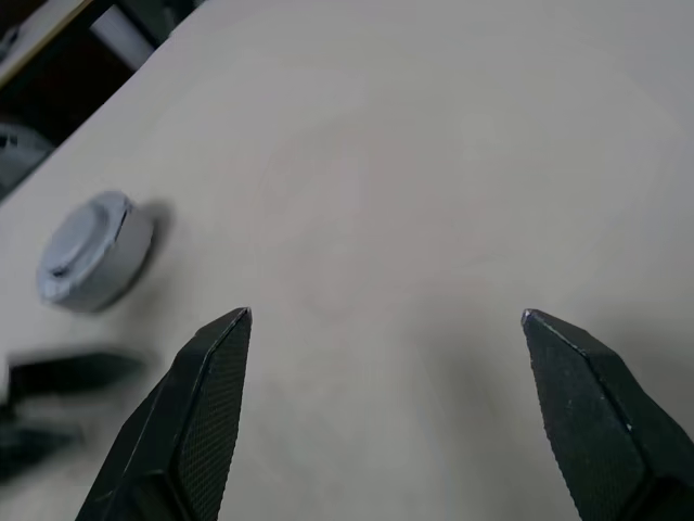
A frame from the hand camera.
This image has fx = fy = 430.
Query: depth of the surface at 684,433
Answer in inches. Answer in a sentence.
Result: Seen from the camera, the surface at 684,433 lies at a depth of 2.5 in.
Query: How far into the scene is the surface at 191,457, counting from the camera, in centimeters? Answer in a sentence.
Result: The surface at 191,457 lies at roughly 6.5 cm from the camera.
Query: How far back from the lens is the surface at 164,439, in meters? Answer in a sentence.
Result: The depth of the surface at 164,439 is 0.063 m.
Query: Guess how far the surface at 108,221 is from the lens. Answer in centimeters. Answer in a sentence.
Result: Looking through the camera, the surface at 108,221 is about 28.7 cm away.
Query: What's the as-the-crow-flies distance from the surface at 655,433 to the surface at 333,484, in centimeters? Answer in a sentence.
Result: A string stretched from the surface at 655,433 to the surface at 333,484 would measure 10.7 cm.
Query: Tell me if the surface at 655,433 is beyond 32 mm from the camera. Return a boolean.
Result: True
